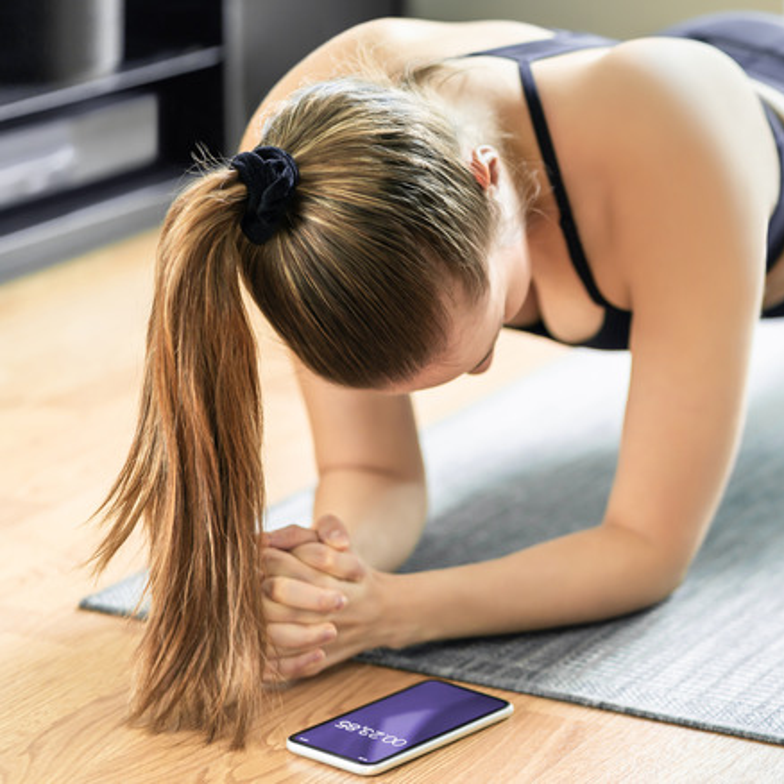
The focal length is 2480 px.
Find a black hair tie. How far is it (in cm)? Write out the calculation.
Position in the image: (265, 190)
Edges: (260, 244), (269, 147)
Apparent size = sqrt((269 - 260)^2 + (244 - 147)^2) = 97 px
Physical size ≈ 6.9 cm
Depth = focal length * physical size / apparent size = 2480 * 6.9 / 97 = 176.4 cm
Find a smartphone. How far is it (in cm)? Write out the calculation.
Position in the image: (400, 727)
Edges: (292, 752), (507, 702)
Apparent size = sqrt((507 - 292)^2 + (752 - 702)^2) = 221 px
Physical size ≈ 16.8 cm
Depth = focal length * physical size / apparent size = 2480 * 16.8 / 221 = 188.5 cm
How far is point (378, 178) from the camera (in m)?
1.78
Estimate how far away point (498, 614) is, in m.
2.01
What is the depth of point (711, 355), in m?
1.99
